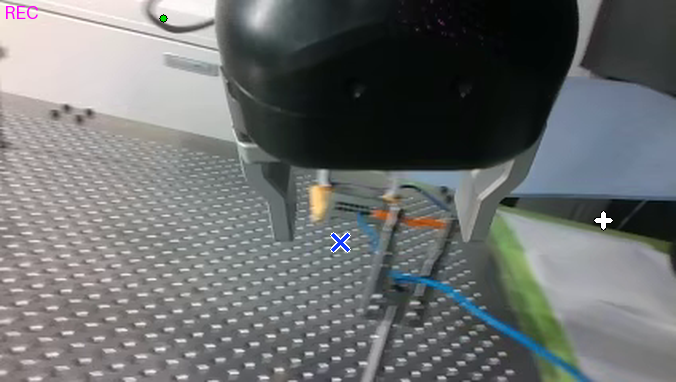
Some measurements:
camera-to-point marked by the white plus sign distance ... 1.225 m
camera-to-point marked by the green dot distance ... 1.042 m
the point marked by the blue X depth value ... 0.503 m
